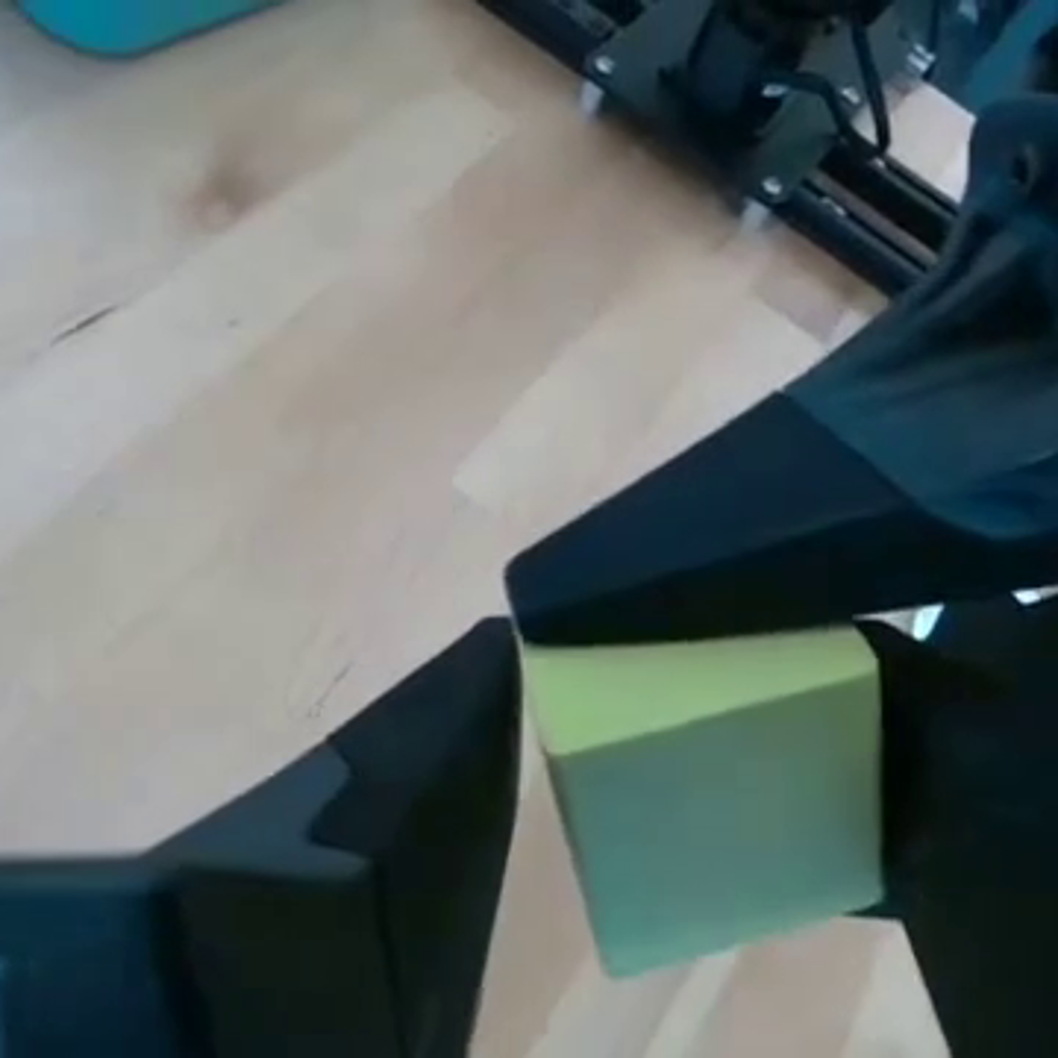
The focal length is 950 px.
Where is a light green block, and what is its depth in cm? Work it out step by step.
Pixel: (706, 736)
Opposite edges: (561, 812), (881, 793)
Span in pixels = √((881 - 561)² + (812 - 793)²) = 321 px
True span ≈ 3.2 cm
Distance from the camera = focal length × true span / span in pixels = 950 × 3.2 / 321 = 9.5 cm
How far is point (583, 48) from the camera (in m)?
0.50
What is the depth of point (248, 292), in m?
0.39
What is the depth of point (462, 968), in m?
0.09
